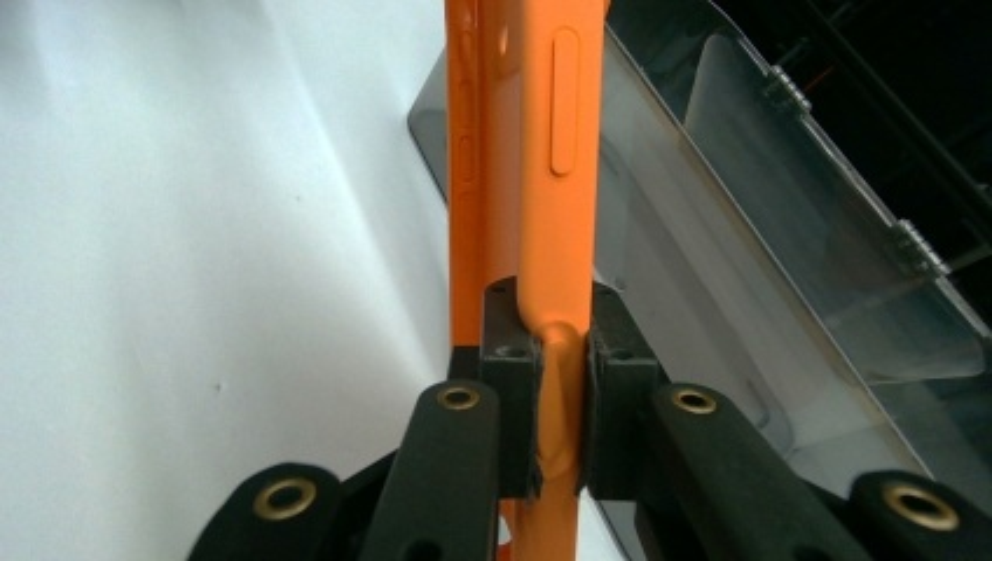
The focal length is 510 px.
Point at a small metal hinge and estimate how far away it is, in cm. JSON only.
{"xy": [920, 262], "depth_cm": 23.6}
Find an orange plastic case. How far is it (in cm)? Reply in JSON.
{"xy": [525, 45], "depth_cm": 6.9}
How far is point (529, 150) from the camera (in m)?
0.072
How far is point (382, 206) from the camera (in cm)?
19.8
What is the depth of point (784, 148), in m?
0.281
